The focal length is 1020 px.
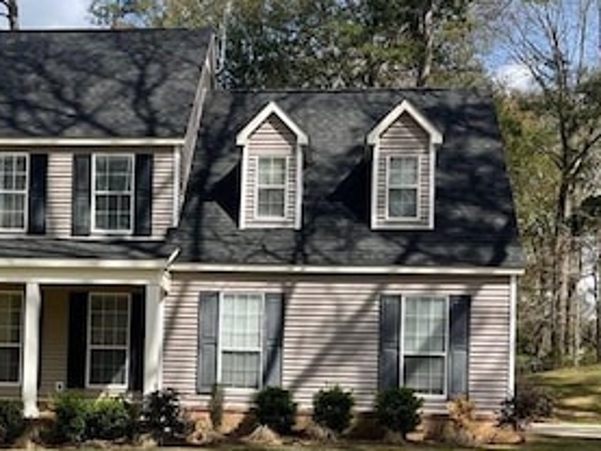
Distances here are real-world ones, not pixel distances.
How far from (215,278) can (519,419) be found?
239 inches

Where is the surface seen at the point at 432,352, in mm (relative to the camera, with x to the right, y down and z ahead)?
(2427, 2362, 19073)

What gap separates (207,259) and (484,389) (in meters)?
5.67

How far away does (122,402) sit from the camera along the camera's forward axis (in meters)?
16.7

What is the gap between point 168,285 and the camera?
19206 mm

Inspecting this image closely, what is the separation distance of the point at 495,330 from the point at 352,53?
19.3m

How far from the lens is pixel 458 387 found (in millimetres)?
18837

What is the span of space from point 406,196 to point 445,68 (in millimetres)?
19428

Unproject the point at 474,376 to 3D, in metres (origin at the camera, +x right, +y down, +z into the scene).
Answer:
(3.16, 2.78, 18.96)

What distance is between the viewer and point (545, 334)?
4585 centimetres

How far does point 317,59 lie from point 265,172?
2080 centimetres

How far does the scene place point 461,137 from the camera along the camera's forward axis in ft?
73.0

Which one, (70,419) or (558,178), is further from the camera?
(558,178)

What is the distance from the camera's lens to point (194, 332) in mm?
19118

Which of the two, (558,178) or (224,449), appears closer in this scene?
(224,449)

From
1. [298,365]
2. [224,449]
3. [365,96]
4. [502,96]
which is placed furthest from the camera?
[502,96]

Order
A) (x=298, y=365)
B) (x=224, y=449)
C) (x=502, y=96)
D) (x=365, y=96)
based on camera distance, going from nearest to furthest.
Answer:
(x=224, y=449) → (x=298, y=365) → (x=365, y=96) → (x=502, y=96)

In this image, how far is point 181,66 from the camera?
2284 cm

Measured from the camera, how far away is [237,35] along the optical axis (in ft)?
137

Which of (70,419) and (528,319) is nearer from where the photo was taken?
(70,419)

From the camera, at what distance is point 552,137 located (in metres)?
40.9

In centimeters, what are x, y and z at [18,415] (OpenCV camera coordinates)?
(-471, 316, 1644)

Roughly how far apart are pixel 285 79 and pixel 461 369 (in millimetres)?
23723
